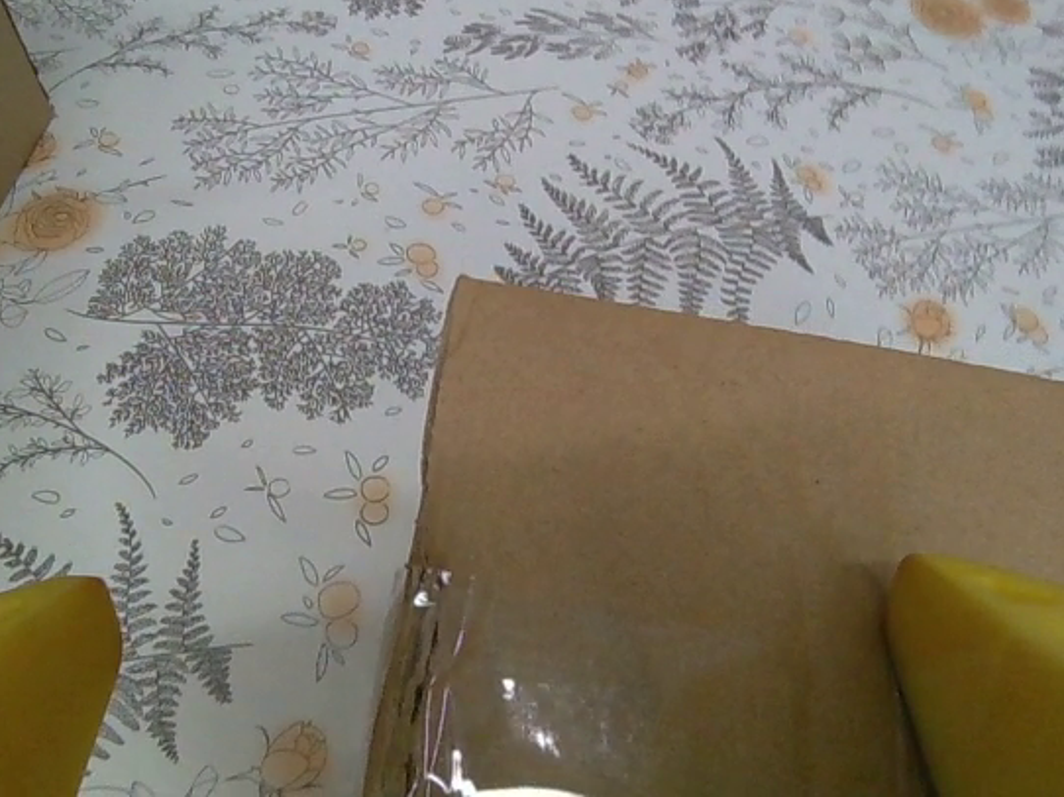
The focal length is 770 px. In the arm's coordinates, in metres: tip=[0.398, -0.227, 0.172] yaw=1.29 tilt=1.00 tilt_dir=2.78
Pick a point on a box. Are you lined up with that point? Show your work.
Box: at (678, 503)
Where the gripper would land if lowered straight down: (496, 607)
Offset right in the image ≈ 0.025 m
Offset up in the image ≈ 0.012 m
Image right, in the arm's axes = (cos(yaw), sin(yaw)) = (cos(1.29), sin(1.29)) = (0.277, 0.961)
Image up, in the arm's axes = (-sin(yaw), cos(yaw)) = (-0.961, 0.277)
Move = offset right × image right + offset up × image up = 0.025 × (0.277, 0.961) + 0.012 × (-0.961, 0.277) = (-0.005, 0.027) m
Target = tip + move = (0.398, -0.227) + (-0.005, 0.027) = (0.393, -0.200) m
Length of the move = √((-0.005)² + 0.027²) = 0.027 m
Lined up (within 0.02 m)? 0.027 ≥ 0.02, so no
